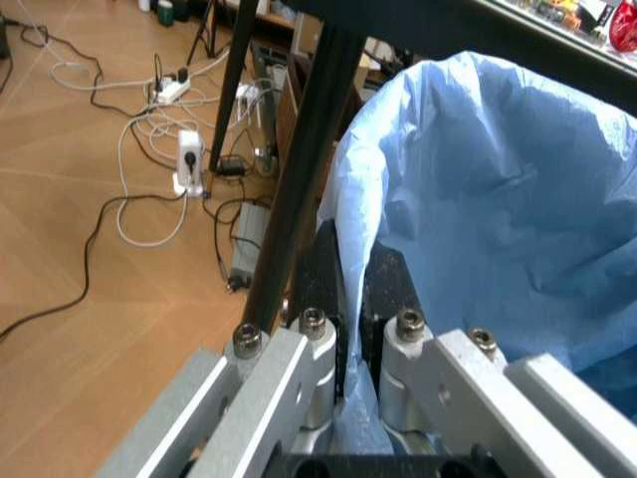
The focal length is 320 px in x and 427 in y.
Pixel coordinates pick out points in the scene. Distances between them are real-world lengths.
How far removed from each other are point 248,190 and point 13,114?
32.44 inches

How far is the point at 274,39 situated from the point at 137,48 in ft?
2.796

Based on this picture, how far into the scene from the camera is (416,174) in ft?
0.531

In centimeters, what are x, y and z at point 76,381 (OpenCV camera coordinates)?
(-53.6, 23.8, 70.0)

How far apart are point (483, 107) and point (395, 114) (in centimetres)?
5.7

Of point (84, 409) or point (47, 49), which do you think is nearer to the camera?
point (84, 409)

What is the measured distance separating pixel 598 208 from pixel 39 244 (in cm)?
114.0

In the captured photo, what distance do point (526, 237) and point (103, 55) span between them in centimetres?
186.9

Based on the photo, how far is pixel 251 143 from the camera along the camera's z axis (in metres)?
1.450

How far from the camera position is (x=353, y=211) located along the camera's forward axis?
0.322 feet

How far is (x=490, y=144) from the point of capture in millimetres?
161

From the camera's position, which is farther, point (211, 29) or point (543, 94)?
point (211, 29)

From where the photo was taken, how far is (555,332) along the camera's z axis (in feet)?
0.640

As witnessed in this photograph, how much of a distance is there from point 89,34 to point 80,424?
154.2 centimetres

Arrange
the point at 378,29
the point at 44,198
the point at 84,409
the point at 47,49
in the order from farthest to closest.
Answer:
the point at 47,49
the point at 44,198
the point at 84,409
the point at 378,29

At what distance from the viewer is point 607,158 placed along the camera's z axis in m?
0.158

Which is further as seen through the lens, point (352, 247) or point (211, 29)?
point (211, 29)

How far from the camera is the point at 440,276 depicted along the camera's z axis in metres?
0.198

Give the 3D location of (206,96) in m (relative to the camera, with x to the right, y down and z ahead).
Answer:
(-0.556, -0.536, 1.594)

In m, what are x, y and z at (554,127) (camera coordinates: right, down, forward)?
(0.118, -0.041, 0.158)

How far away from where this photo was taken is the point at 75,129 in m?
1.158

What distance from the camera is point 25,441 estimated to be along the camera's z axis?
61.7cm

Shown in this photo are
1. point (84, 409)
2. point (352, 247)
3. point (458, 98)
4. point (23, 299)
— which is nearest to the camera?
point (352, 247)
